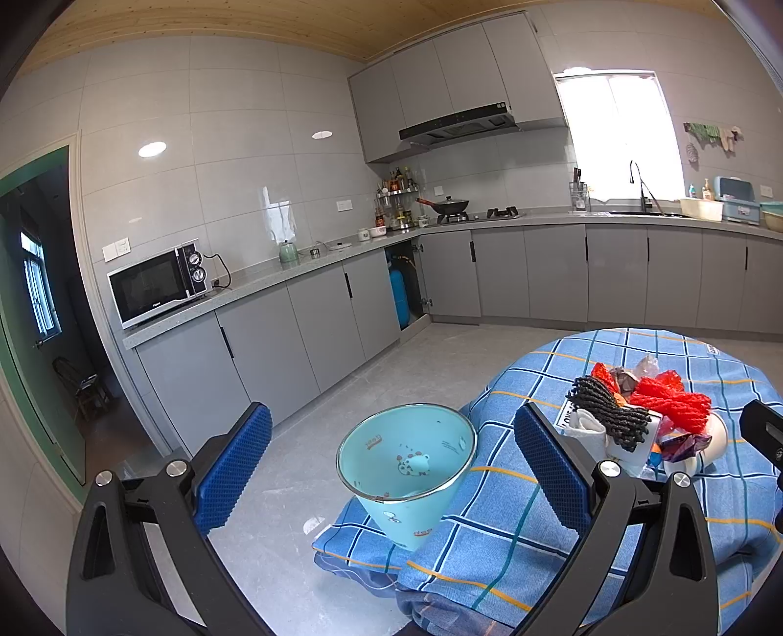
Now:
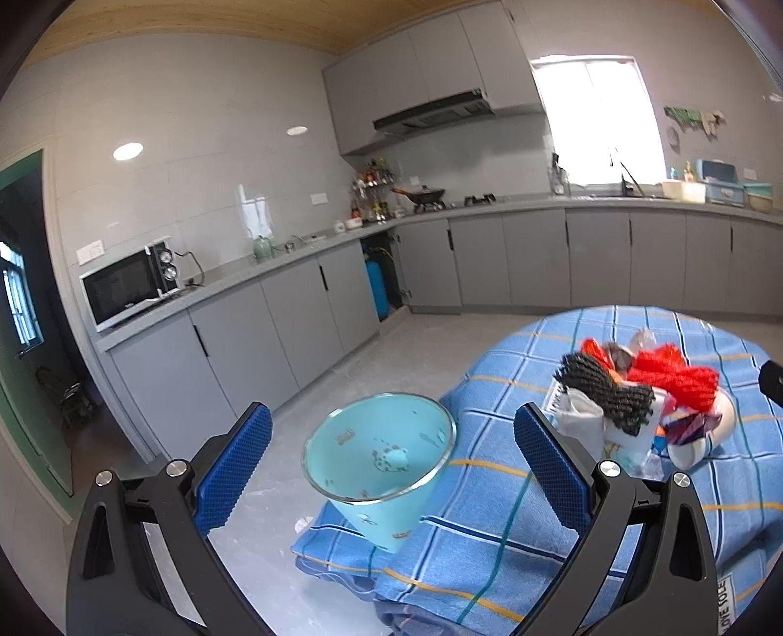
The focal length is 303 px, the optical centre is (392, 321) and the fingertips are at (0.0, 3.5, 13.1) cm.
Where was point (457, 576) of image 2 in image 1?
[473, 568]
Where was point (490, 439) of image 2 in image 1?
[507, 449]
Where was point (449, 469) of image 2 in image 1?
[470, 475]
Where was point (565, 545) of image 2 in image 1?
[568, 543]
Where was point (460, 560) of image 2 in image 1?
[476, 554]
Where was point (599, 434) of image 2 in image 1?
[601, 448]
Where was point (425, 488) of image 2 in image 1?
[447, 490]
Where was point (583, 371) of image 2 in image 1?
[591, 393]
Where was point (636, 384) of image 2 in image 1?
[635, 407]
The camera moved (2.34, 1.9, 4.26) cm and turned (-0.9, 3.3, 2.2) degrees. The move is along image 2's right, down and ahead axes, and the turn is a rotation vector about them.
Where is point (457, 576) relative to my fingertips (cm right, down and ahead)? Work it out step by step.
Match in image 1: (473, 568)
Lens distortion: too large to triangulate
Estimated depth ≈ 21.3 cm
Right of the camera ≈ 6.5 cm
Down from the camera ≈ 25.1 cm
From the fingertips = (right, down, depth) − fingertips = (6.5, 25.1, 21.3) − (0.0, 3.5, 13.1) = (6.5, 21.6, 8.2) cm
Between the fingers? no
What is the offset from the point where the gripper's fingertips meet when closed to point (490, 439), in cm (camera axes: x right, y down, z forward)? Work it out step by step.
Match in image 1: (507, 449)
Lens distortion: too large to triangulate
Estimated depth ≈ 32.8 cm
Right of the camera ≈ 11.7 cm
Down from the camera ≈ 14.1 cm
From the fingertips = (right, down, depth) − fingertips = (11.7, 14.1, 32.8) − (0.0, 3.5, 13.1) = (11.7, 10.6, 19.7) cm
Between the fingers? no
